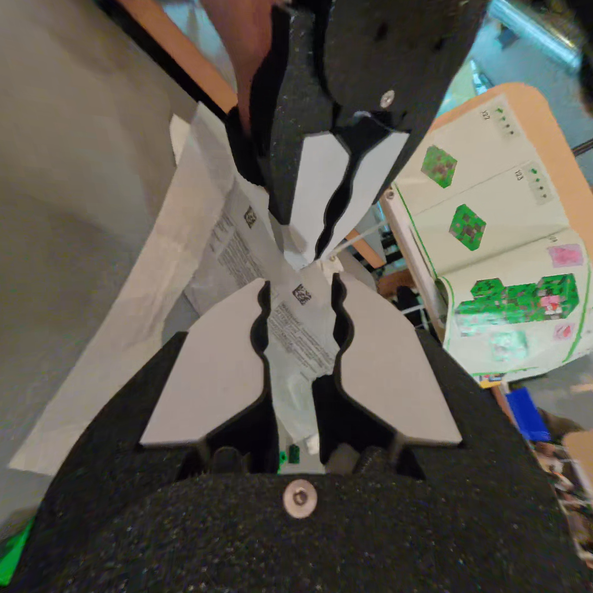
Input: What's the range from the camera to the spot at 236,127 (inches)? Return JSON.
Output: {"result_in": 4.9}
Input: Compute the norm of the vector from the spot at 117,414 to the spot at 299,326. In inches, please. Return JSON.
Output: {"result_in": 4.7}
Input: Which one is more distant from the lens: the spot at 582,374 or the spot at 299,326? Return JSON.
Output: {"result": "spot at 582,374"}
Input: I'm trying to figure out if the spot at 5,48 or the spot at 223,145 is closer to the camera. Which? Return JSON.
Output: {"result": "spot at 223,145"}
